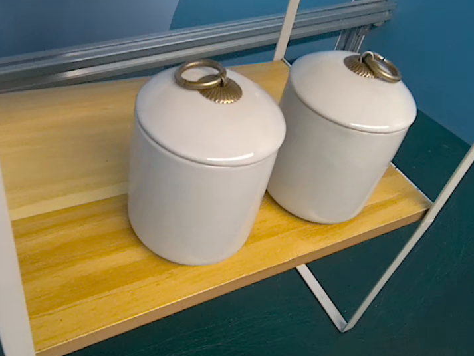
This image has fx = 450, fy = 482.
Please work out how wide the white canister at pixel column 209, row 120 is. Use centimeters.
6.7 cm
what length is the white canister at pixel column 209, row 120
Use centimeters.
9.4 cm
